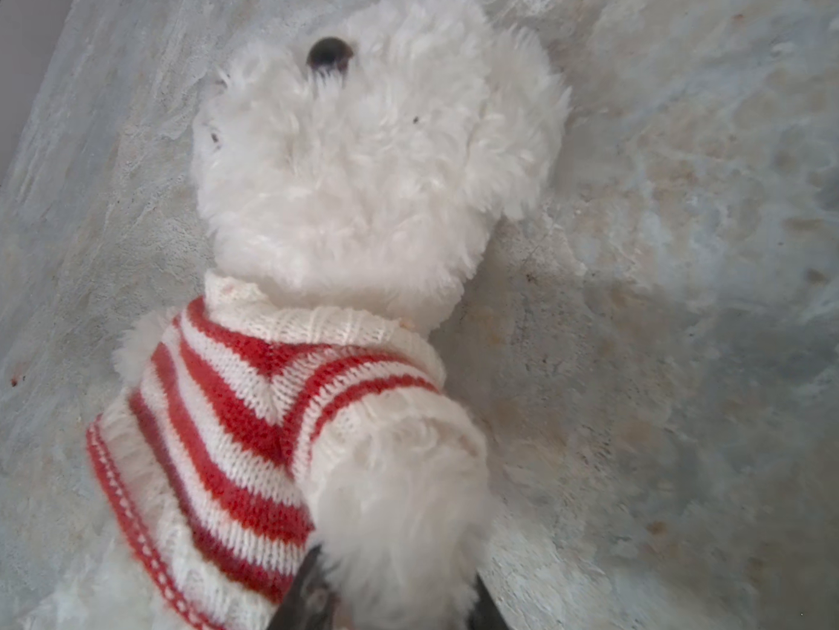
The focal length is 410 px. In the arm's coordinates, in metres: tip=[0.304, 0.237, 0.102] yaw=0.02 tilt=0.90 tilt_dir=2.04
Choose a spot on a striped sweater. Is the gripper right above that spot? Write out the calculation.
Striped sweater: at (215, 448)
Going straight down, the gripper lands at: (474, 521)
Error right in the picture ~ -0.042 m
Error up in the picture ~ 0.025 m
Picture right, in the arm's axes = (cos(yaw), sin(yaw)) = (cos(0.02), sin(0.02)) = (1.000, 0.020)
Picture up, in the arm's axes = (-sin(yaw), cos(yaw)) = (-0.020, 1.000)
Move = error right * picture right + error up * picture up = -0.042 * (1.000, 0.020) + 0.025 * (-0.020, 1.000) = (-0.043, 0.024) m
Target = tip + move = (0.304, 0.237) + (-0.043, 0.024) = (0.261, 0.261) m
Length of the move = sqrt((-0.043)**2 + 0.024**2) = 0.049 m
Lined up (within 0.02 m)? 0.049 >= 0.02, so no
